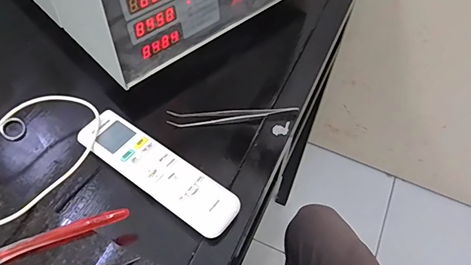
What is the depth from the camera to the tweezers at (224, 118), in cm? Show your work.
Edge pixels: (167, 113), (299, 109)
True size across the line of sight ~ 14.7 cm
Size in pixels = sqrt((299 - 167)**2 + (113 - 109)**2) = 132 px
Focal length ~ 400 px
Depth = focal length * true size / size in pixels = 400 * 14.7 / 132 = 44.5 cm
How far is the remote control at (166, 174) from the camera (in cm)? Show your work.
Edge pixels: (98, 131), (230, 223)
True size across the line of sight ~ 15.6 cm
Size in pixels = sqrt((230 - 98)**2 + (223 - 131)**2) = 161 px
Depth = focal length * true size / size in pixels = 400 * 15.6 / 161 = 38.8 cm
